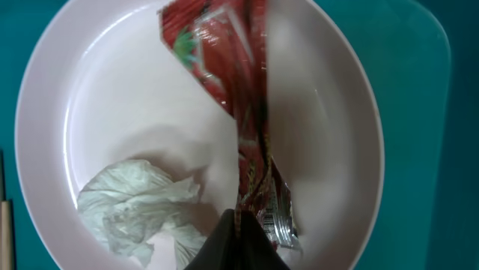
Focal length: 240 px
(1) which way does the big teal serving tray at 413,40 need to move to get to the red snack wrapper at 213,29? left or right?
Solution: Left
(2) If the goal is to widen the gap to the white plate at 115,105, should the gripper travel up or down in the image?
Solution: Down
(3) left or right: the white plate at 115,105 position relative to gripper in the image?
Solution: Left
(4) To bring the white plate at 115,105 over to the red snack wrapper at 213,29, does the robot need to move it down or up in the image?
Solution: Up
(5) To get to the big teal serving tray at 413,40, does the white plate at 115,105 need to travel up or down in the frame?
Solution: Up
(6) Would the gripper's fingertips pass the red snack wrapper at 213,29 on a forward move of 0.021 m? Return a boolean.
Solution: False
